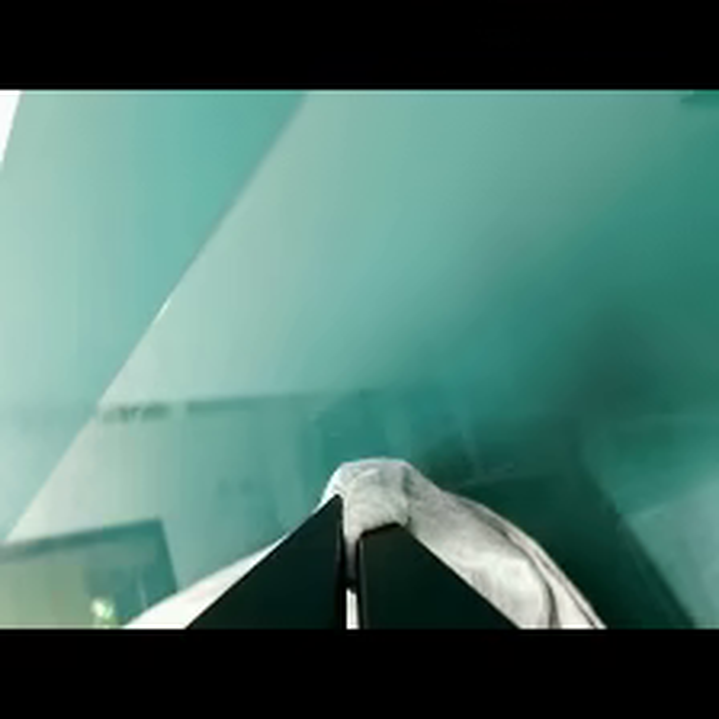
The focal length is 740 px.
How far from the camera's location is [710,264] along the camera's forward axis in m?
0.168

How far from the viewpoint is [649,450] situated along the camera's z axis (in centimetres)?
17.7

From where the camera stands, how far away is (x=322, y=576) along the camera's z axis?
0.123 meters

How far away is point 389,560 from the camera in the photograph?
128 millimetres

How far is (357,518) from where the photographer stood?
0.482 feet

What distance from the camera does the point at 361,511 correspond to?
148 millimetres
